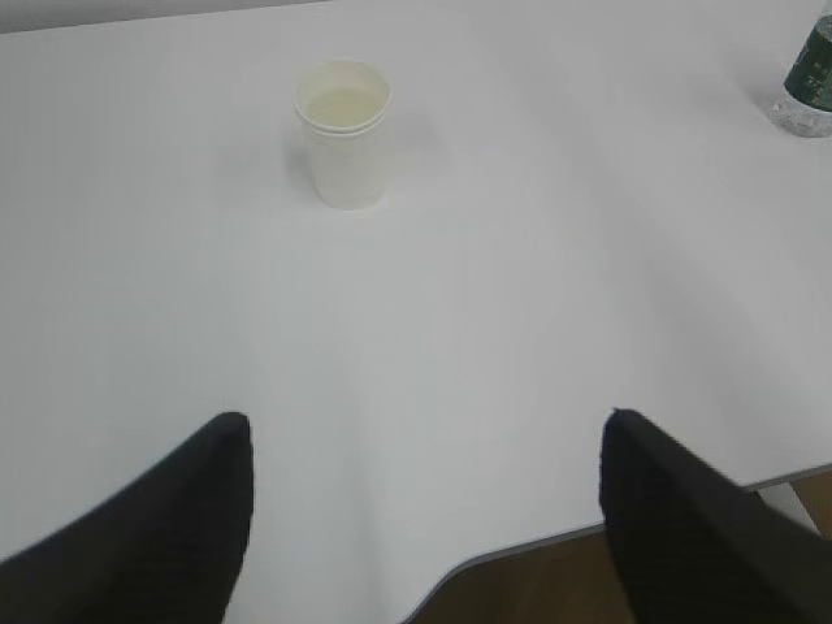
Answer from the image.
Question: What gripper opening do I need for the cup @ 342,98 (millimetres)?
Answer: Around 53 millimetres

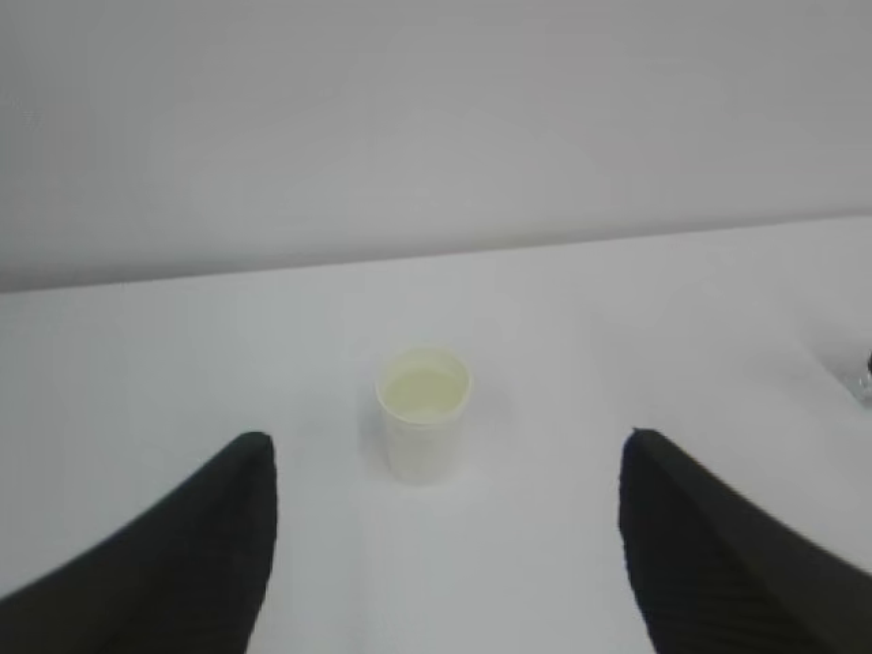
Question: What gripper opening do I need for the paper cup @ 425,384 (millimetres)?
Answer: Around 53 millimetres

